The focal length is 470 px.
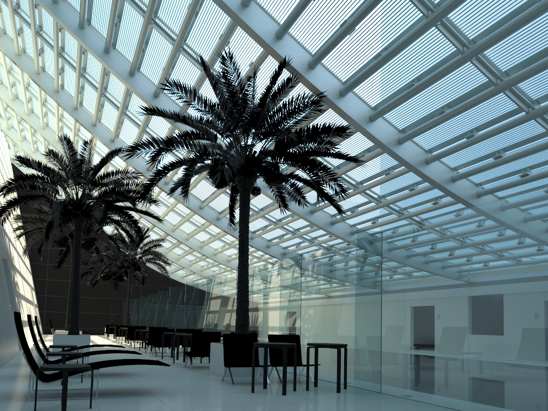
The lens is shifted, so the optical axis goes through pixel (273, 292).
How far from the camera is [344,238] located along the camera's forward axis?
18.1 meters

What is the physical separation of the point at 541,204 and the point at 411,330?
2.55 m

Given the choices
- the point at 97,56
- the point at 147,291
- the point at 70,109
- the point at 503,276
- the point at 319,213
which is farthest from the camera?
the point at 147,291

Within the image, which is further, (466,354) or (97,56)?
(97,56)

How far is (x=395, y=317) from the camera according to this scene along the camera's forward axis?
7.34m

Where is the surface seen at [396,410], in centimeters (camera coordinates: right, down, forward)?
(158, 152, 602)

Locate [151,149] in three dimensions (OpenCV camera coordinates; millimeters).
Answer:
(-2543, -2967, 9662)

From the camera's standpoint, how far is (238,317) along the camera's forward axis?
33.4 ft

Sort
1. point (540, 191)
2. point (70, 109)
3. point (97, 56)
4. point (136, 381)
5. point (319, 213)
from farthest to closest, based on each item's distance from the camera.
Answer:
point (70, 109)
point (319, 213)
point (97, 56)
point (136, 381)
point (540, 191)

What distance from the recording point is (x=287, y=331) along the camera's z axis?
1008 centimetres

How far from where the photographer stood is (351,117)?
1110 cm

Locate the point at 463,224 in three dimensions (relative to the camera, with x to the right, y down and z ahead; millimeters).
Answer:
(2510, -897, 6172)

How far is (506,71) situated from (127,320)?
23323mm

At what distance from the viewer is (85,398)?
247 inches

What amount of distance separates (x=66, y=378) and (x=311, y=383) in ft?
15.1

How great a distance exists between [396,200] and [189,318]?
8.68 metres

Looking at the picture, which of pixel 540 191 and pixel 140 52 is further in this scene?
pixel 140 52

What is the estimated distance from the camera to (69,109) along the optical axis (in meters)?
19.9

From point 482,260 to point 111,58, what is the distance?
13.8 metres

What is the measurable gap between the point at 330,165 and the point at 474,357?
994cm

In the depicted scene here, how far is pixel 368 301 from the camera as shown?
756cm

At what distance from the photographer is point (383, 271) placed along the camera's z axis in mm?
7671
